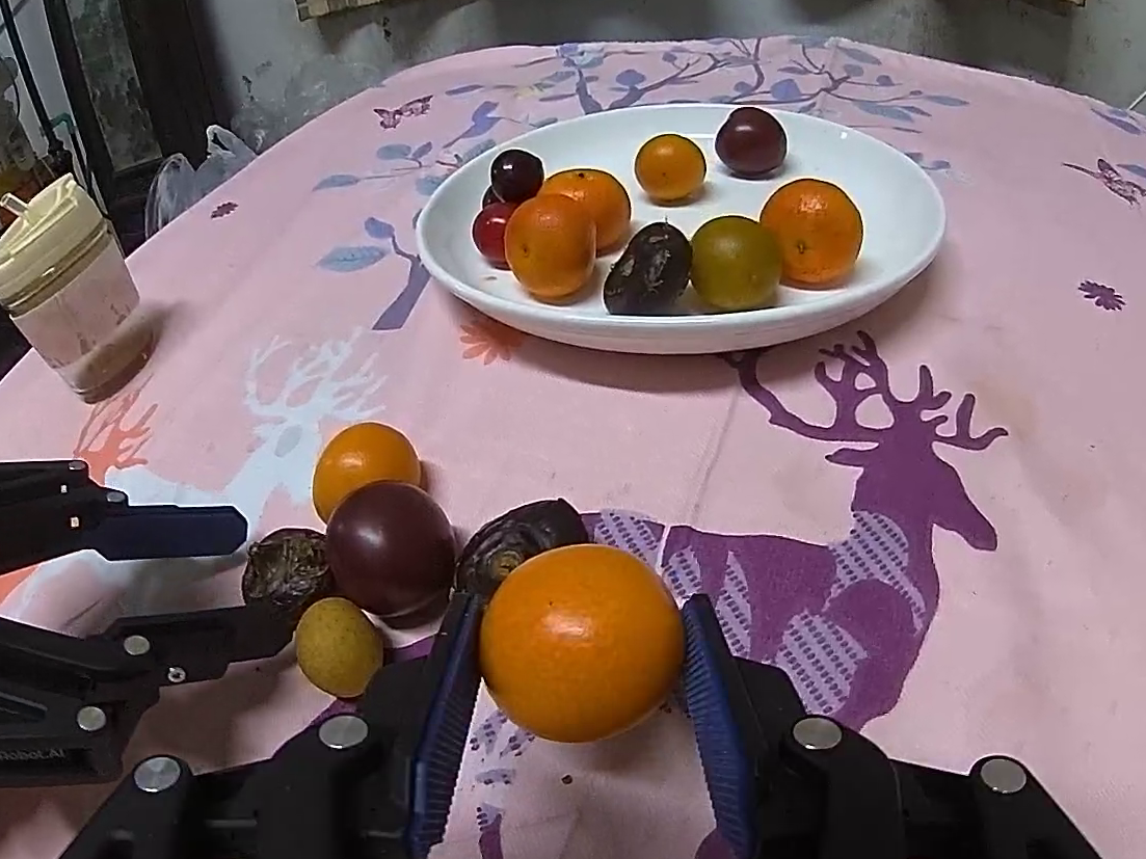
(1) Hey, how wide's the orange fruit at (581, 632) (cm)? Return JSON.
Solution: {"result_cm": 3.7}
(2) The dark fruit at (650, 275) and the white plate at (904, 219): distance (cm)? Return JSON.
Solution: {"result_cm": 13.9}
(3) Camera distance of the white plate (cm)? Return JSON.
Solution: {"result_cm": 25.9}
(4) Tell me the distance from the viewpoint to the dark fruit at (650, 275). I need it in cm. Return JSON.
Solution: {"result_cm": 22.2}
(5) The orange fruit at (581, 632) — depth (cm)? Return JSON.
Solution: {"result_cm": 10.3}
